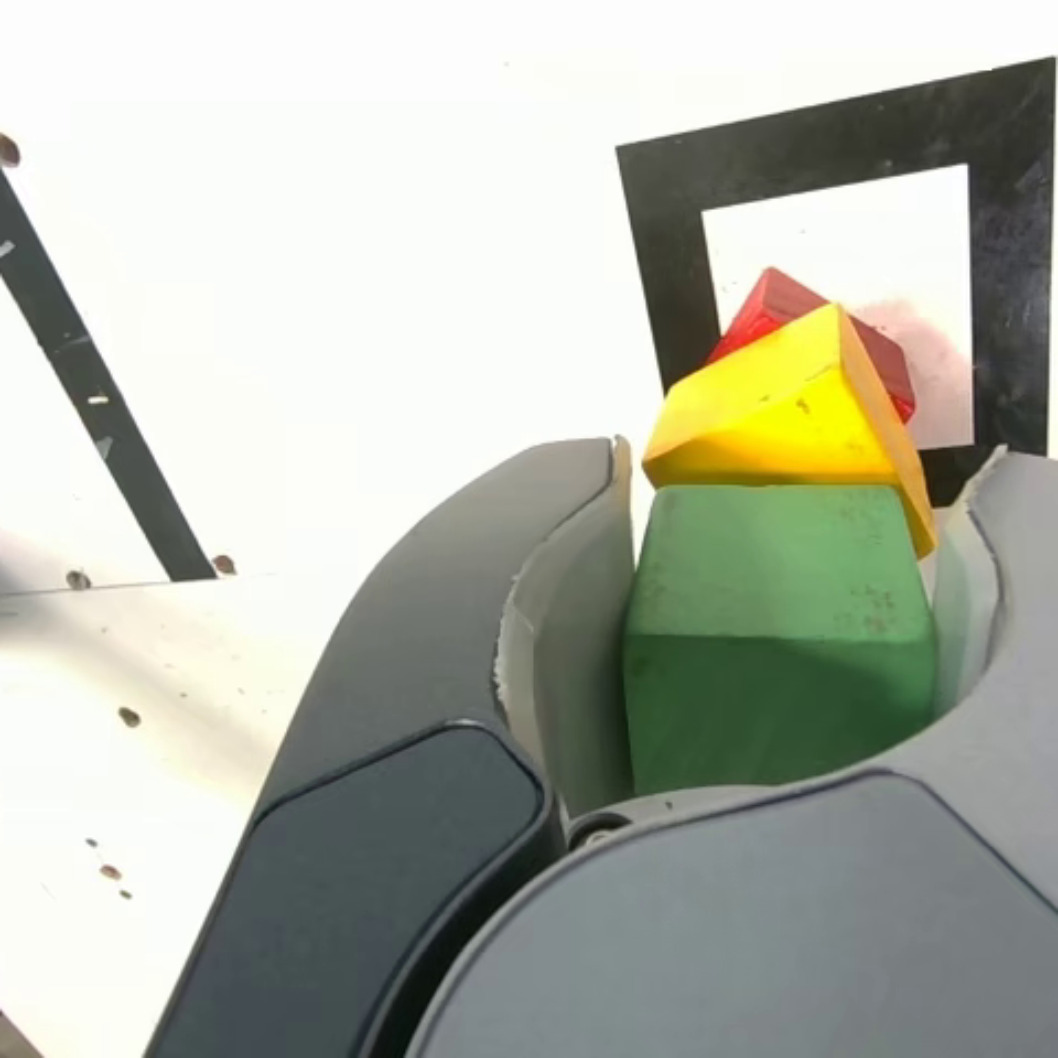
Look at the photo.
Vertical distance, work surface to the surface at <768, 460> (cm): 8
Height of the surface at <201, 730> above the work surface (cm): 0
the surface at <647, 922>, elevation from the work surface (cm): 18
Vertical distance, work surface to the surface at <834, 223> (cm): 0
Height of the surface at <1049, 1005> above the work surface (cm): 19
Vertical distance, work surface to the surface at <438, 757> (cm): 17
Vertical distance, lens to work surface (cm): 22
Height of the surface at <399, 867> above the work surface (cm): 18
